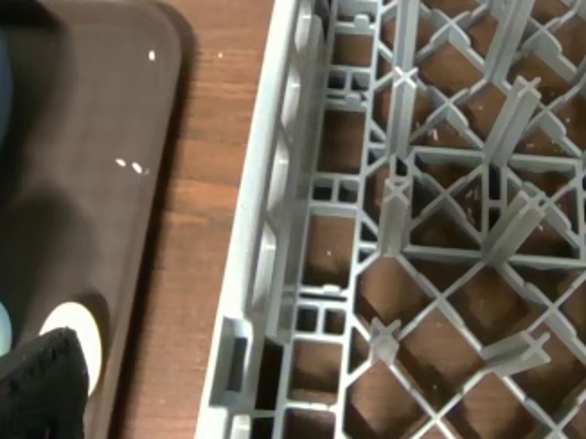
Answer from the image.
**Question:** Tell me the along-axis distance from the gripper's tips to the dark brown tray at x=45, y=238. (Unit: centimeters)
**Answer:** 19.7 cm

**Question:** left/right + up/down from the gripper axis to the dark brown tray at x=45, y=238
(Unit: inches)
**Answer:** Left: 6.8 in and down: 3.8 in

